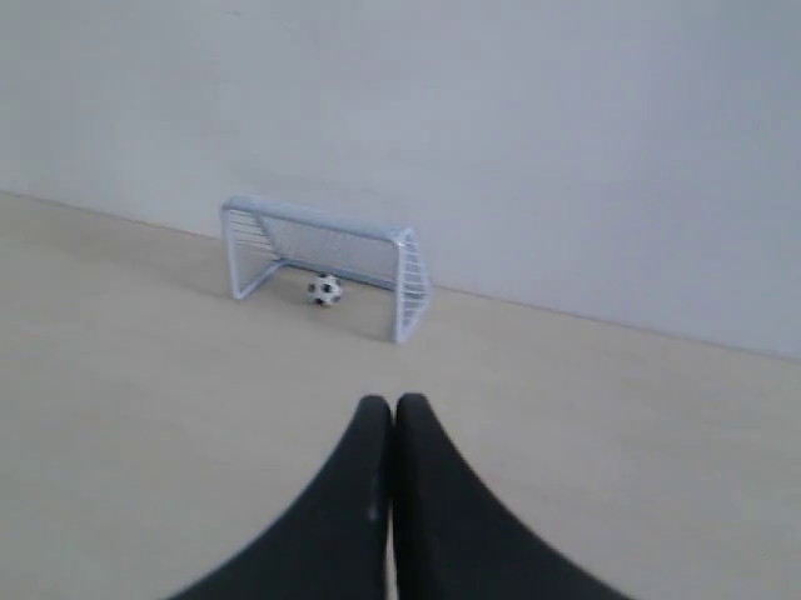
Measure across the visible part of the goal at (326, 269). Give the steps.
True size: about 22.8 cm
Edges: (226, 249), (430, 290)
Size in pixels = sqrt((430 - 226)^2 + (290 - 249)^2) = 208 px
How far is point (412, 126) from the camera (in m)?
0.61
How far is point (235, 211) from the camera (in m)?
0.65
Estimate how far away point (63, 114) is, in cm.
79.0
